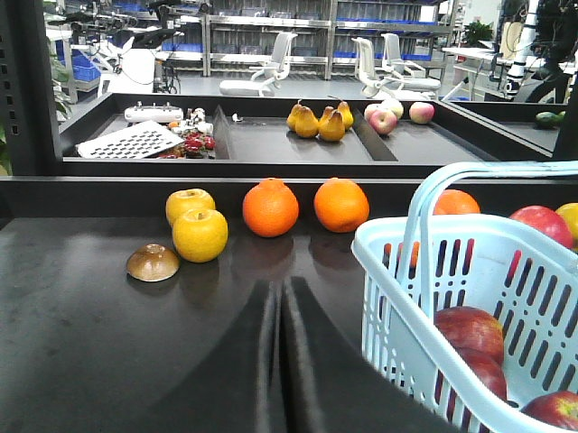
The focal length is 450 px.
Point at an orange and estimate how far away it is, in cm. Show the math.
Location: (269, 203)
Edge pixels: (249, 228), (291, 190)
Apparent size = sqrt((291 - 249)**2 + (228 - 190)**2) = 57 px
True size ~ 9.1 cm
Distance from the camera = focal length * true size / apparent size = 450 * 9.1 / 57 = 71.8 cm
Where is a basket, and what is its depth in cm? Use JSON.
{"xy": [492, 263], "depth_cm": 48.9}
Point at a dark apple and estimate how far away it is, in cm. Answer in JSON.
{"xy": [470, 328], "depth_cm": 44.0}
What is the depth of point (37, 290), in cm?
57.3
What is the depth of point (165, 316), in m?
0.538
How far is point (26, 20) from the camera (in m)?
0.696
